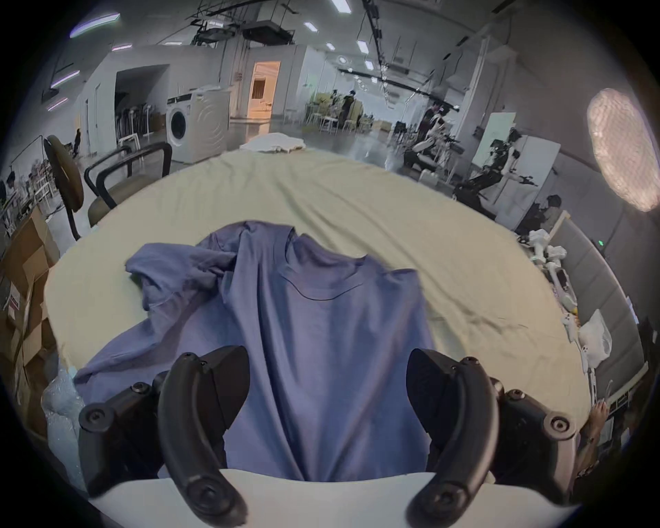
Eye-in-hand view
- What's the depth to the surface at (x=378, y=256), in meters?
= 0.353
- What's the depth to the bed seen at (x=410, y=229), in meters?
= 0.462
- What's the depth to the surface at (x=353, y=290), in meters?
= 0.262
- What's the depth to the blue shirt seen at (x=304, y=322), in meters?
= 0.220
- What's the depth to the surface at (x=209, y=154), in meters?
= 1.762
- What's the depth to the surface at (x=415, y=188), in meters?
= 0.780
